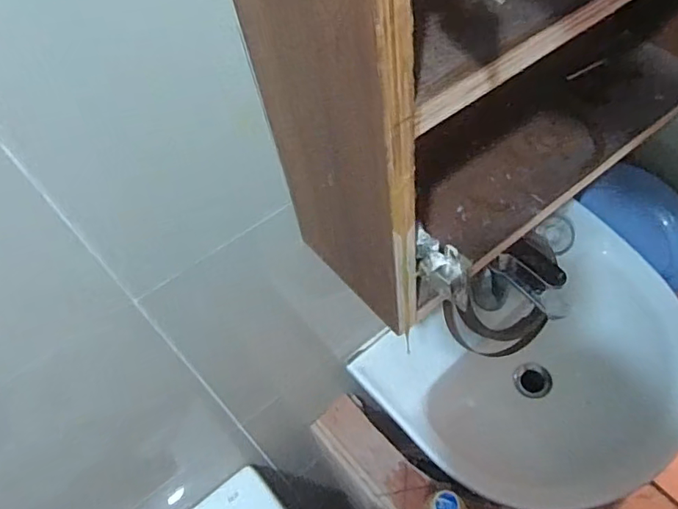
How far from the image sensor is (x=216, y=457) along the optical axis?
0.81 meters

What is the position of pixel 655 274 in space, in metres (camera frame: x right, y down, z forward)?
(0.493, 0.030, 0.785)

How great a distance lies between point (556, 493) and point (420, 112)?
62.1cm

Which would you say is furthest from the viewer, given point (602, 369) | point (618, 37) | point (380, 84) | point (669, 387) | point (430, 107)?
point (602, 369)

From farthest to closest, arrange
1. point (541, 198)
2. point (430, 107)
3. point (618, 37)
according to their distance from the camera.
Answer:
point (618, 37) → point (541, 198) → point (430, 107)

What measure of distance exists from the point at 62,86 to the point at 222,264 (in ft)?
1.47

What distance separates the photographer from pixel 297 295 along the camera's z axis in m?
0.85

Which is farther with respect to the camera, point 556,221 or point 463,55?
point 556,221

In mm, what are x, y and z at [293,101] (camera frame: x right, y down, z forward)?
(-26, -98, 365)

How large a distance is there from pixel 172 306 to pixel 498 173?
0.47 metres

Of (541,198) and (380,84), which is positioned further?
(541,198)

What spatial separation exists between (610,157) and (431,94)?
328mm

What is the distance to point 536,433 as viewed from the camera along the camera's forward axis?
30.64 inches

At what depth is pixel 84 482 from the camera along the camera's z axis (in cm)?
72.0

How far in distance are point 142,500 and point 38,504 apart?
0.12m

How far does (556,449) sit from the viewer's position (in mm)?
749

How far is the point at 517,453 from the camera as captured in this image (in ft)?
2.50

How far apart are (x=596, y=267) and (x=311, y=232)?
22.27 inches

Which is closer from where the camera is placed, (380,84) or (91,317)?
(380,84)

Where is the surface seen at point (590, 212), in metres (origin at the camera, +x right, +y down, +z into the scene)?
(0.418, -0.070, 0.859)

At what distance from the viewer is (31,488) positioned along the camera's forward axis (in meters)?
0.68

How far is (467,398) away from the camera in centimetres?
83.4

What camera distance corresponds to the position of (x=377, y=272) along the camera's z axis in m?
0.42
